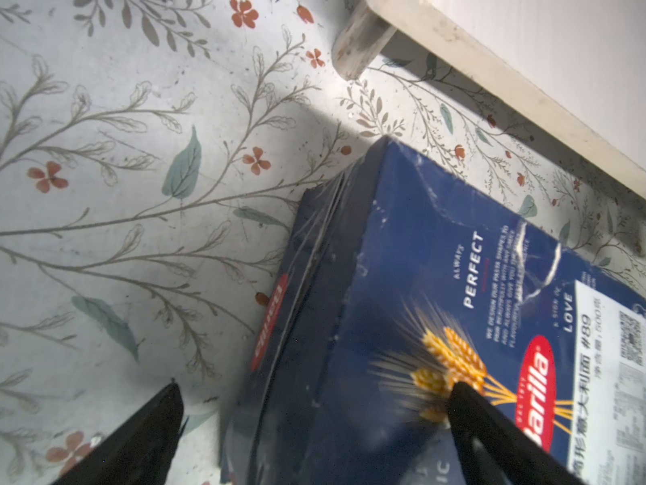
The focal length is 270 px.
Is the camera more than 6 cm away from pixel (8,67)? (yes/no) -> Yes
